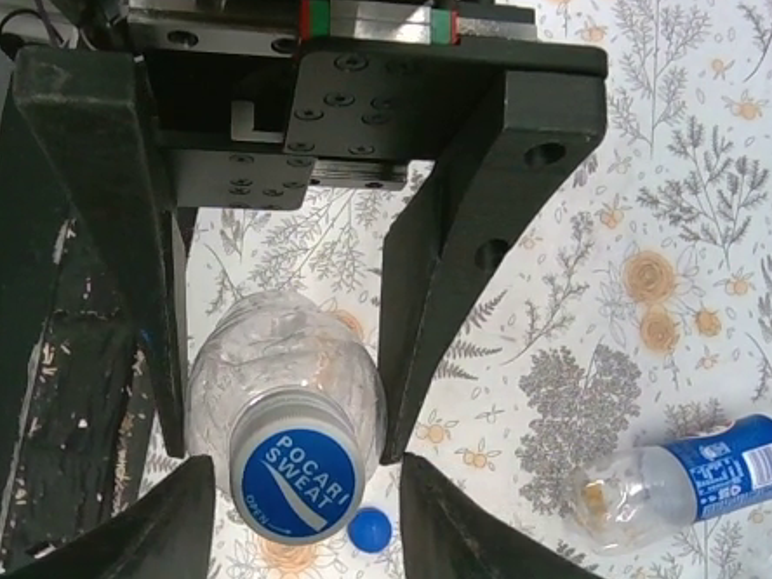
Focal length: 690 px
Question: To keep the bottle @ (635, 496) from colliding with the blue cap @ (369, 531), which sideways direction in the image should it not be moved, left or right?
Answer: left

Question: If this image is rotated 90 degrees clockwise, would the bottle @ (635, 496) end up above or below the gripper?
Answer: below

